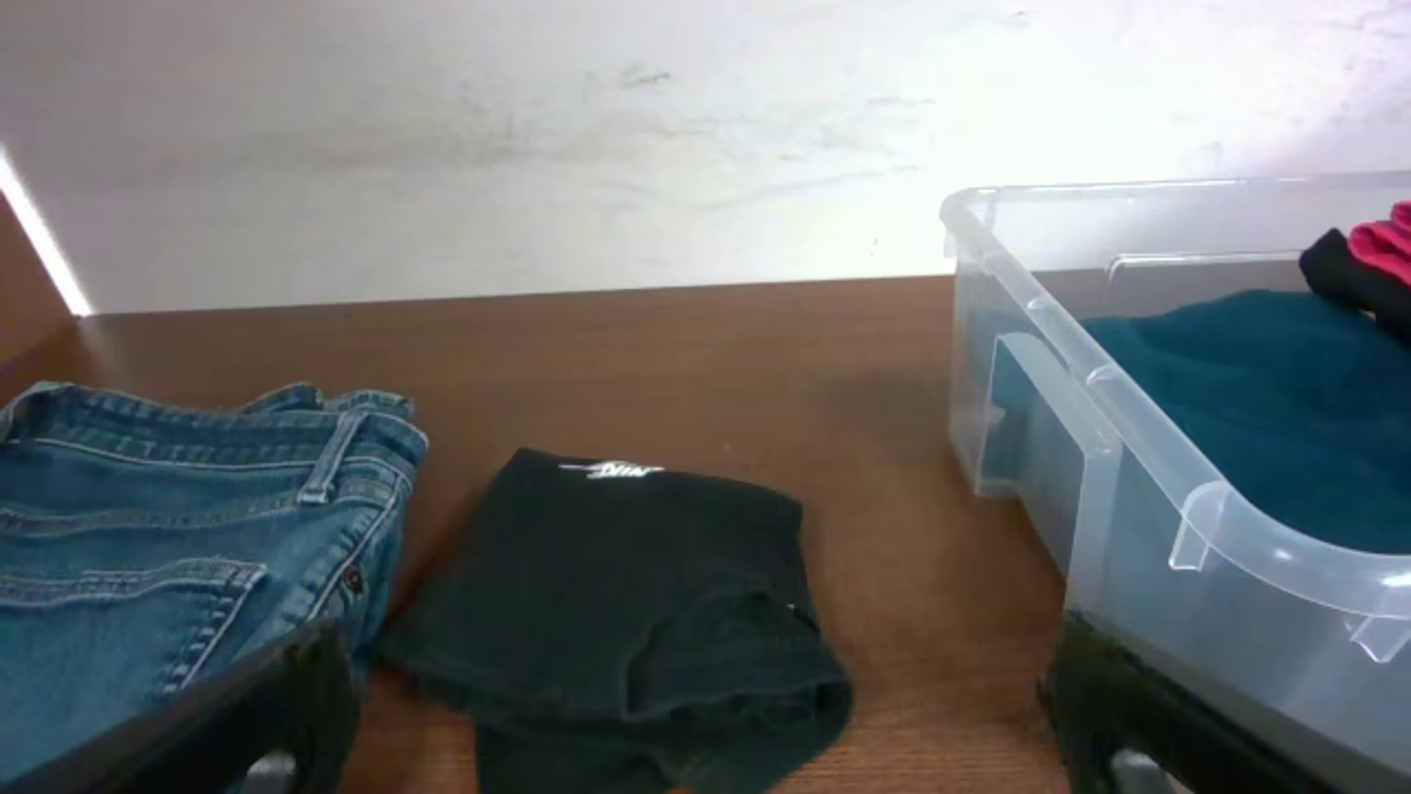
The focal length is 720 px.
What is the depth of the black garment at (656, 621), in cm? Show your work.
Real size ~ 16.5 cm
Edge pixels: (397, 621), (814, 621)
Apparent size = 814 - 397 = 417 px
Depth = focal length * real size / apparent size = 720 * 16.5 / 417 = 28.5 cm
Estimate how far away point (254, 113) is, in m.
0.532
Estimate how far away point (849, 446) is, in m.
0.423
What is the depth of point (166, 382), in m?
0.508
